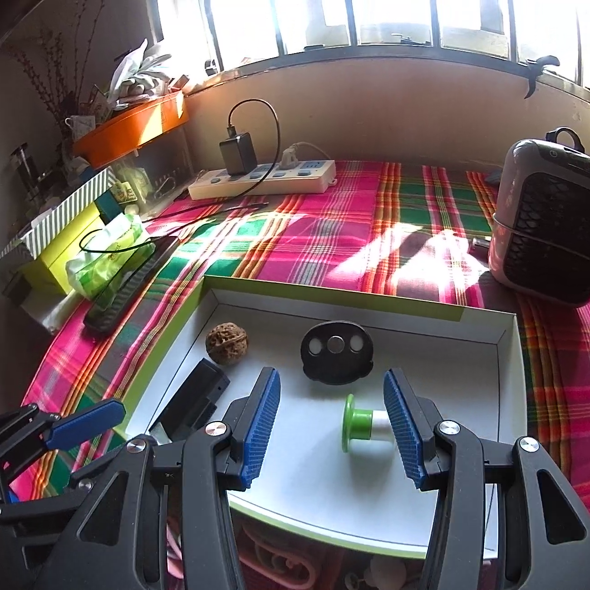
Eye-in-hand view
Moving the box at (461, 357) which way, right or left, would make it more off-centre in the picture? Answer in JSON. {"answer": "right"}
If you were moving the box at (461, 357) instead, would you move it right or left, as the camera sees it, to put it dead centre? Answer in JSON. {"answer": "left"}
